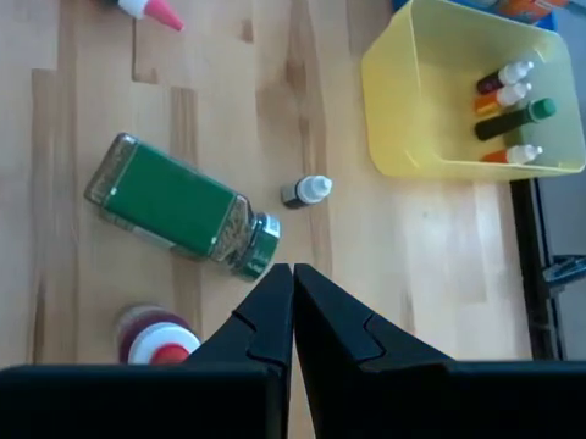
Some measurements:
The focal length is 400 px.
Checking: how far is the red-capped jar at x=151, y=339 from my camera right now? about 7.6 in
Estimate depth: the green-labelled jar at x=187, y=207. about 8.4 in
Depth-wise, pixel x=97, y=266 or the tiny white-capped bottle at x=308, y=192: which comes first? pixel x=97, y=266
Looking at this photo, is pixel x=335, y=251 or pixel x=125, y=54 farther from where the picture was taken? pixel x=335, y=251
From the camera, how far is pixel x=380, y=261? about 12.6 in
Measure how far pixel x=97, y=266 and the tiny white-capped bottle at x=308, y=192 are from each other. about 5.5 in
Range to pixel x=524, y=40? about 14.2 in
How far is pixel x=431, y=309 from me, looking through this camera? about 13.3 in
